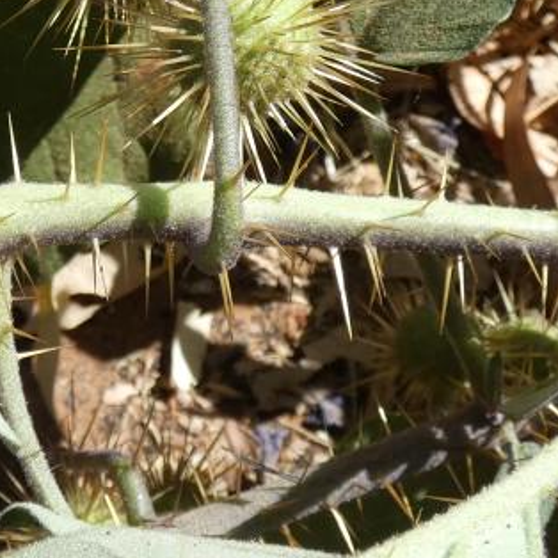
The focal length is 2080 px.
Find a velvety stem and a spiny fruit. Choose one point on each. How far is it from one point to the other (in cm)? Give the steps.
Velvety stem: pixel (16, 393), depth ~ 25.3 cm
Spiny fruit: pixel (263, 54), depth ~ 26.8 cm
Gap across the image ~ 5.2 cm
Depth gap = 26.8 - 25.3 = 1.5 cm
Straight-line distance = sqrt(gap across the image**2 + depth gap**2) = sqrt(5.2**2 + 1.5**2) = 5.4 cm
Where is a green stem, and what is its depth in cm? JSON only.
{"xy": [505, 489], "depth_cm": 23.8}
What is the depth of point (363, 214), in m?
0.253
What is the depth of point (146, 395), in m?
0.361
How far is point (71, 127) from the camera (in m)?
0.323
